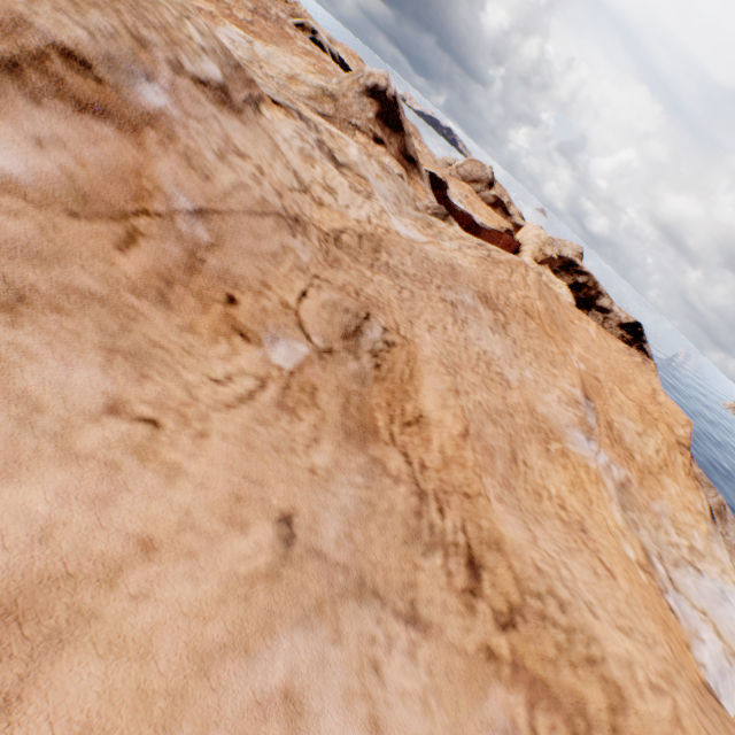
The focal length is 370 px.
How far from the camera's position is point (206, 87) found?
5465 millimetres

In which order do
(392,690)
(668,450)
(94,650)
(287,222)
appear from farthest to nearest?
(668,450) > (287,222) > (392,690) > (94,650)

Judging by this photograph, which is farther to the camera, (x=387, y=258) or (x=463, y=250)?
(x=463, y=250)

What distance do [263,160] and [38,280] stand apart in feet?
14.9

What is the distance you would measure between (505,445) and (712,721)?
365cm

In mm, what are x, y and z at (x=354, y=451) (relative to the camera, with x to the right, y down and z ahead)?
(-163, 1043, 4543)

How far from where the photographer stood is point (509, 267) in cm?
1045

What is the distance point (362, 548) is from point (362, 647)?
2.91 feet

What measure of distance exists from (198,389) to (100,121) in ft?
9.77

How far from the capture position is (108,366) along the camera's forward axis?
2.65 metres

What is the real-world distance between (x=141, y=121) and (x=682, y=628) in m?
10.0

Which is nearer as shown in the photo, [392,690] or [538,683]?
[392,690]

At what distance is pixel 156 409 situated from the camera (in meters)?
2.78

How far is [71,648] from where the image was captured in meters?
1.57

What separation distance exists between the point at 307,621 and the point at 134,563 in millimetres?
1295

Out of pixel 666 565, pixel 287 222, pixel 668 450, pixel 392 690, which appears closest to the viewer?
pixel 392 690

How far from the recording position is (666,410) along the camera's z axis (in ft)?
33.4

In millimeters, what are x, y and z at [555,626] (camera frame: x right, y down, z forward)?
(2009, 2771, 3932)

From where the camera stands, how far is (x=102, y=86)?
3.87m

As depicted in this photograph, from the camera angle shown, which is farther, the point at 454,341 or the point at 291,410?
the point at 454,341

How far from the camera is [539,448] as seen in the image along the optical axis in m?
6.86

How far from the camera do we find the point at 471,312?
27.3ft

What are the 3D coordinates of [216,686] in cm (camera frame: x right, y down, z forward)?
(-79, 166, 191)
